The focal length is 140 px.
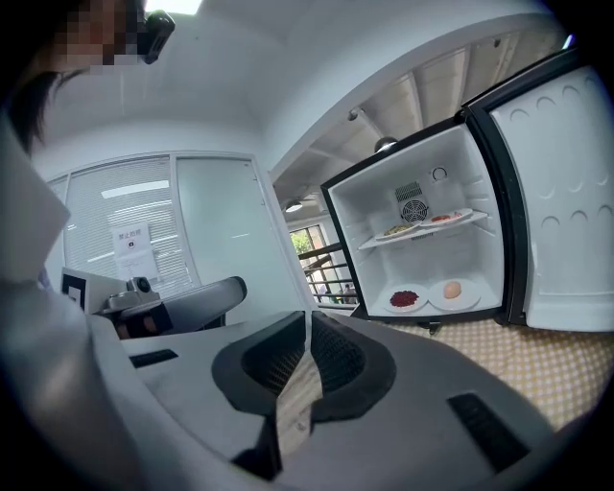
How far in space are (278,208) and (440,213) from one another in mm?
1609

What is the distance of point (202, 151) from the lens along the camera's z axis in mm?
1210

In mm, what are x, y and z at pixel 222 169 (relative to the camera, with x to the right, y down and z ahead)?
(-963, -824, 1383)

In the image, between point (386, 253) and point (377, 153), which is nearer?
point (377, 153)

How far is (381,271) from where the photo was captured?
52.7 cm

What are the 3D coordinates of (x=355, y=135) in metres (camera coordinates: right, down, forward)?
(1.264, -2.875, 3.273)

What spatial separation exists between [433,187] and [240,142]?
210.2 cm

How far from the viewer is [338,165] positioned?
4.216m

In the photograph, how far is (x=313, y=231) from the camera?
4.571 metres

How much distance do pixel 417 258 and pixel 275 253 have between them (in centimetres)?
138.8

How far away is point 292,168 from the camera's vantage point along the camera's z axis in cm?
396.2

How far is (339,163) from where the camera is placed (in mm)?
4192

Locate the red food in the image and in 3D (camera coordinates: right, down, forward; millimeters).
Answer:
(405, 299), at (314, 184, 402)

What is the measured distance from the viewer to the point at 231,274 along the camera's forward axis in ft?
4.071

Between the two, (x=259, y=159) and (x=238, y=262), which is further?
(x=259, y=159)

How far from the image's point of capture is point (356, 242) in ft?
1.444

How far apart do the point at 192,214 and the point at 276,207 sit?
0.926 meters

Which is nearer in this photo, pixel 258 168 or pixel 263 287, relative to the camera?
pixel 263 287
